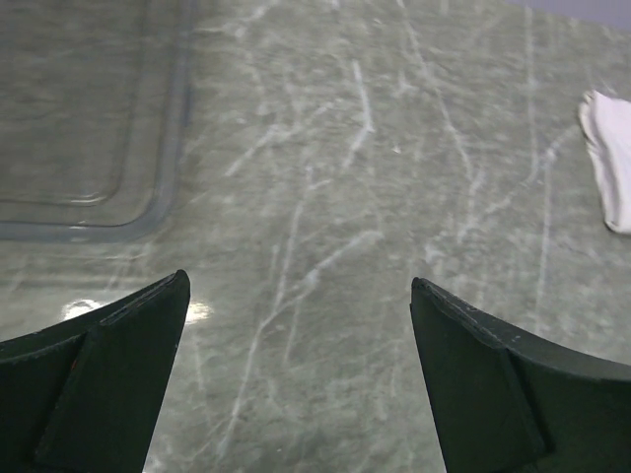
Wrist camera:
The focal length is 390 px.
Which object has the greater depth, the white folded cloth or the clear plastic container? Of the white folded cloth and the clear plastic container, the camera is farther from the white folded cloth.
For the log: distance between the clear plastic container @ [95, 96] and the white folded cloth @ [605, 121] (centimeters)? The direct distance between the clear plastic container @ [95, 96] and the white folded cloth @ [605, 121] works out to 63.7 cm.
